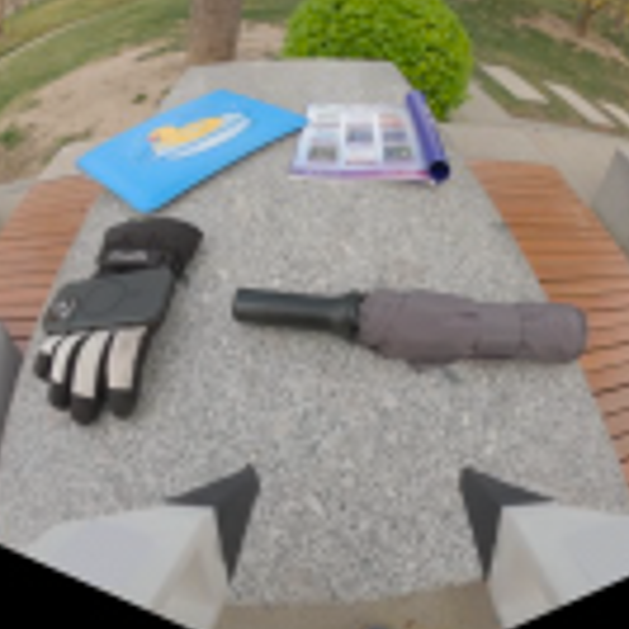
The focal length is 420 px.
(1) Checking: how far is the blue folder at (186, 144) from the folded grey umbrella at (418, 323)? No need to be exact.
Solution: approximately 0.46 m
(2) Tell me the distance from the camera to the folded grey umbrella at (418, 323). No need to be exact.
Solution: approximately 0.34 m
(3) Seen from the camera, which is farther off, the open booklet at (371, 139) or point (78, 423)?
Solution: the open booklet at (371, 139)
(4) Report the point-to-point distance between the round bush at (385, 35) and the stone table at (328, 428). No need to be exact.
Solution: approximately 1.82 m
(5) Looking at this photo, what's the depth of the stone table at (328, 428)? No need to be exact.
Solution: approximately 0.33 m
(6) What is the distance between the camera and the round bush at (385, 35)? No need to be exact.
Solution: approximately 1.52 m
(7) Report the point-to-point distance between point (550, 262) and the open booklet at (371, 139). No need to be exact.
Solution: approximately 0.64 m
(8) What's the distance from my viewpoint to the blue folder at (186, 144)? No need to be exact.
Solution: approximately 0.58 m
